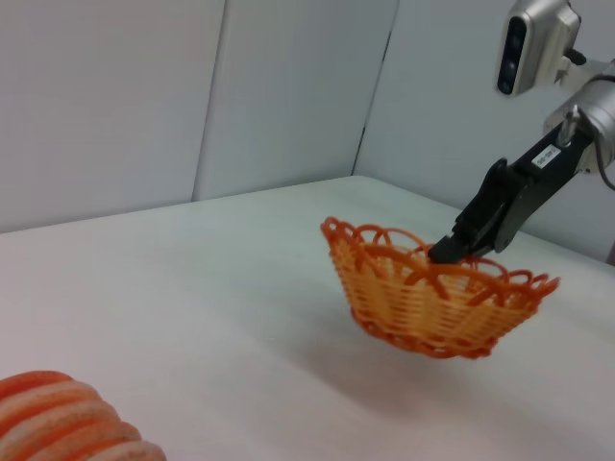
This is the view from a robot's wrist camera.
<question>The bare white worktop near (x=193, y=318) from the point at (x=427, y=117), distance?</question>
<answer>21.4in</answer>
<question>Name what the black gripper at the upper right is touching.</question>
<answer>The rim of the orange basket</answer>
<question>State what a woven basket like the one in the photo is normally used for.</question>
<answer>It is normally used for holding or serving things such as bread or fruit.</answer>
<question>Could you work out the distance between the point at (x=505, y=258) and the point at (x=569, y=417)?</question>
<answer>11.5in</answer>
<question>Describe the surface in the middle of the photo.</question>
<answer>It is a plain, smooth white tabletop with pale panels behind it.</answer>
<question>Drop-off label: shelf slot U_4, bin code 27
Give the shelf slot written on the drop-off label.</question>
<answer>U_4</answer>
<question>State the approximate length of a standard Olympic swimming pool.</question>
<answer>50 metres</answer>
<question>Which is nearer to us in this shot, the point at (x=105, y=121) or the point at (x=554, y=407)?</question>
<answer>The point at (x=554, y=407)</answer>
